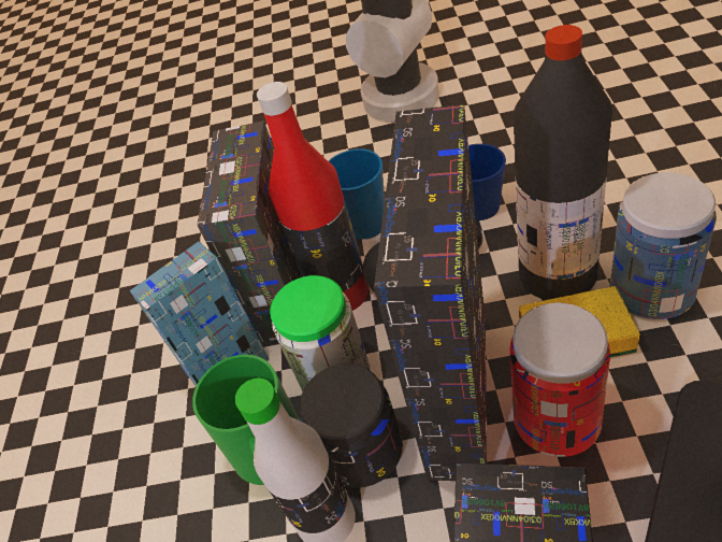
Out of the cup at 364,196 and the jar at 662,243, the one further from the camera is the cup.
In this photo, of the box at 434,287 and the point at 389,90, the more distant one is the point at 389,90.
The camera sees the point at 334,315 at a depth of 66.3 centimeters.
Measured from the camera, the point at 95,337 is 89.2 centimeters away.
